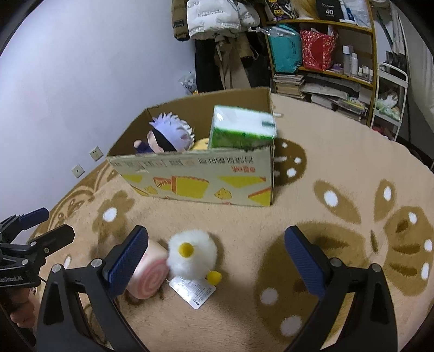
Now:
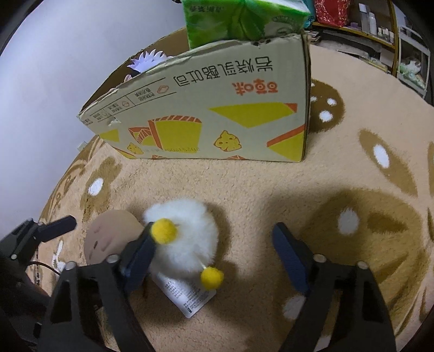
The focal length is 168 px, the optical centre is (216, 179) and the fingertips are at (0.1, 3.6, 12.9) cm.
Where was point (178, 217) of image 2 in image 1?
[193, 242]
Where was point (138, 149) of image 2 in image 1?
[154, 190]
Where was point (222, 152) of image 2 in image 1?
[219, 199]
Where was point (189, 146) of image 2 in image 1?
[197, 194]
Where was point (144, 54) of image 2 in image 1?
[162, 115]
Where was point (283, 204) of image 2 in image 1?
[257, 233]
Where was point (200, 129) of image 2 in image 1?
[207, 186]
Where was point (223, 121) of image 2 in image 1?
[223, 183]
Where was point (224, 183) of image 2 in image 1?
[219, 219]
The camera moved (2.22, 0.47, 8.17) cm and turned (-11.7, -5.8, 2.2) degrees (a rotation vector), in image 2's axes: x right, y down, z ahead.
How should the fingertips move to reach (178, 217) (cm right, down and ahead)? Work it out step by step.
Same point in image 1: (193, 242)
Lens distortion: small
With the camera's turn undone = (193, 242) rotated by (11.7, 5.8, -2.2) degrees = (213, 205)
Shift in x = 213 − 178 = 35 px
Pixels from centre = 213 − 216 = -3 px
Depth = (focal length × move right − pixels from centre × move ahead) / shift = (168 × 2.22 − (-3) × 8.17) / 35 = (372.96 − (-24.51)) / 35 = 397.47 / 35 = 11.4 cm
Right of the camera ≈ -2.7 cm
Down from the camera ≈ 2.7 cm
Offset = (right, down, depth) − fingertips = (-2.7, 2.7, 11.4) − (0.1, 3.6, 12.9) = (-2.8, -0.9, -1.5) cm
Between the fingers? maybe
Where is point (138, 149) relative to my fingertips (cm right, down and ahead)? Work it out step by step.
Same point in image 1: (154, 190)
Lens distortion: too large to triangulate
Depth by eye ≈ 19.0 cm
Right of the camera ≈ -9.7 cm
Down from the camera ≈ -3.8 cm
Offset = (right, down, depth) − fingertips = (-9.7, -3.8, 19.0) − (0.1, 3.6, 12.9) = (-9.8, -7.4, 6.1) cm
Between the fingers? no
